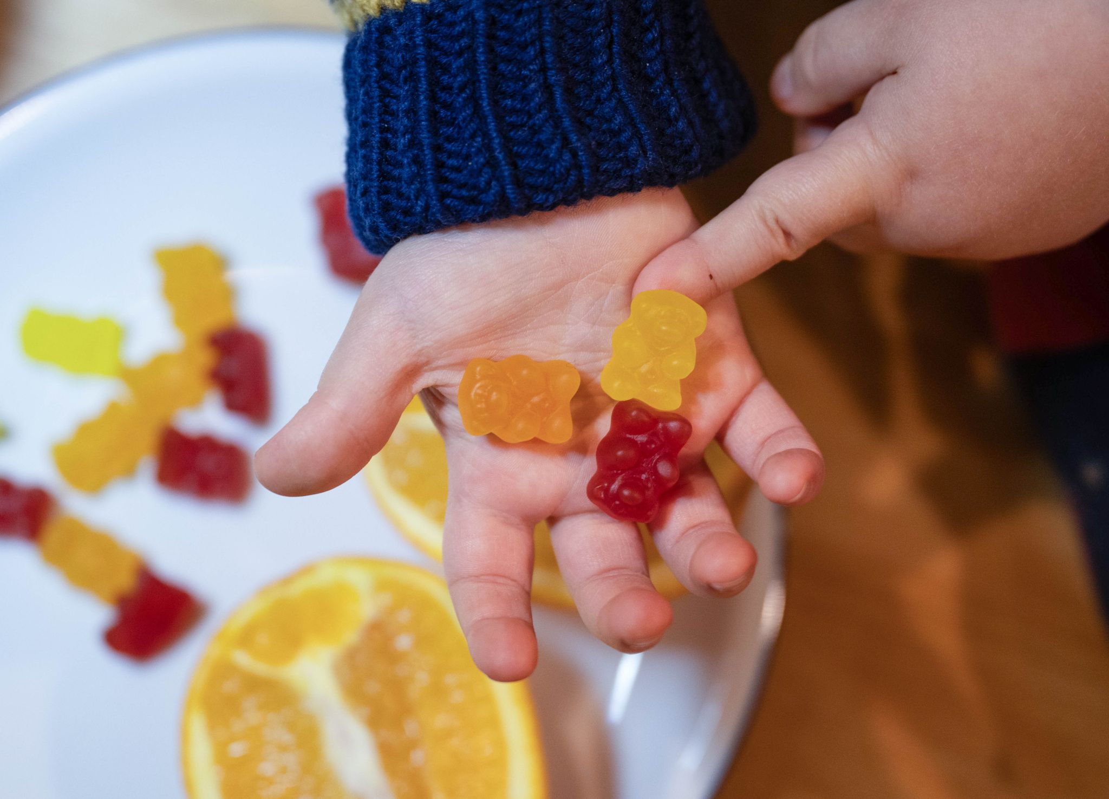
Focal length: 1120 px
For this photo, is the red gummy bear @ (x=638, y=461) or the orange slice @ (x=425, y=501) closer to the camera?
Of the orange slice @ (x=425, y=501) and the red gummy bear @ (x=638, y=461), the one nearer the lens is the red gummy bear.
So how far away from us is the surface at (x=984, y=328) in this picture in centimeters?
The surface at (x=984, y=328) is at a depth of 28.7cm.
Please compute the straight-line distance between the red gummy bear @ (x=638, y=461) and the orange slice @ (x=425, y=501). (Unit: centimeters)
From the red gummy bear @ (x=638, y=461) to the orange slice @ (x=425, y=501) it is 5.9cm.
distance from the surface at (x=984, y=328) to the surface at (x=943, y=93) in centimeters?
The direct distance between the surface at (x=984, y=328) and the surface at (x=943, y=93) works out to 11.8cm.
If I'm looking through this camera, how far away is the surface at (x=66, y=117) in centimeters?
The range from the camera to the surface at (x=66, y=117) is 23.6cm.
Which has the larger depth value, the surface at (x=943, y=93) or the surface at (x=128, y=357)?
Between the surface at (x=943, y=93) and the surface at (x=128, y=357), the one lying at greater depth is the surface at (x=128, y=357).
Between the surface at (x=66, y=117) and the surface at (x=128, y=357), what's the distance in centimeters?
The actual distance between the surface at (x=66, y=117) and the surface at (x=128, y=357) is close to 5.2cm.
